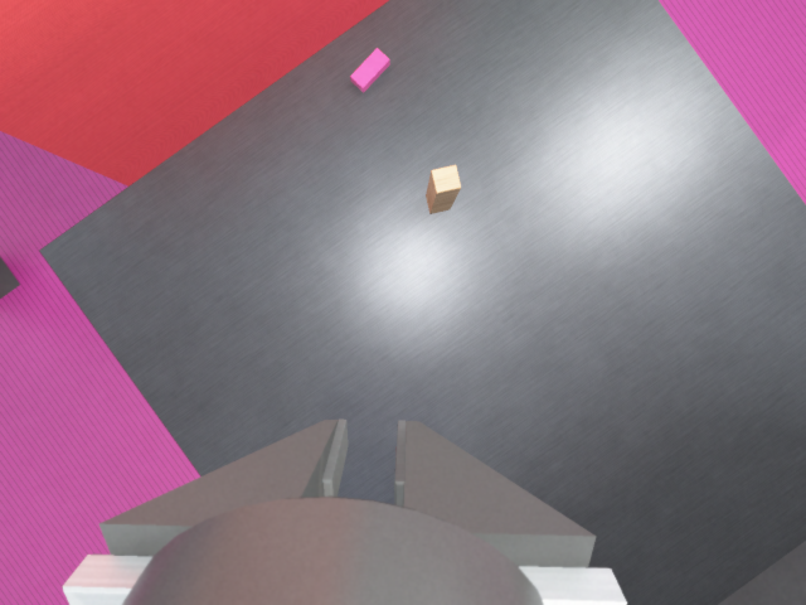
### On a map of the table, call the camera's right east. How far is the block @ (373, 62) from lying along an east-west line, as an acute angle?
around 47°

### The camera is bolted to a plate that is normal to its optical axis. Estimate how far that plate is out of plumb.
around 90°

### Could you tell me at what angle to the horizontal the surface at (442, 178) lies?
around 0°

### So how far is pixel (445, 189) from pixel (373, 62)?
around 22.2 centimeters

